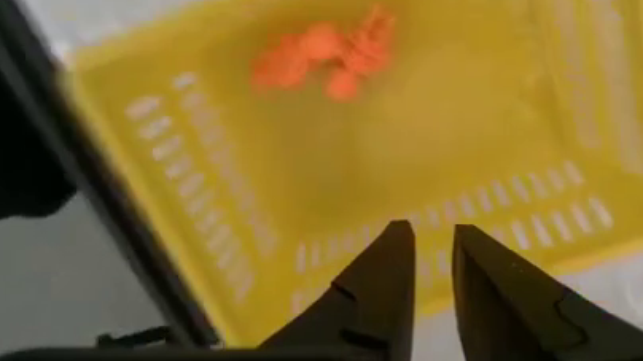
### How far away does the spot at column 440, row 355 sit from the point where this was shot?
22.4 centimeters.

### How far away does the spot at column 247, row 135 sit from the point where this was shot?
19.3 centimeters.

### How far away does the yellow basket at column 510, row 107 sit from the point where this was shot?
17.7 centimeters.

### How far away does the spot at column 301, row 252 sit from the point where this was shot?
20.4 centimeters.

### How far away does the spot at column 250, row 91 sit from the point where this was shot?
18.6 centimeters.

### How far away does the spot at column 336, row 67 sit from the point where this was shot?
18.0 centimeters.

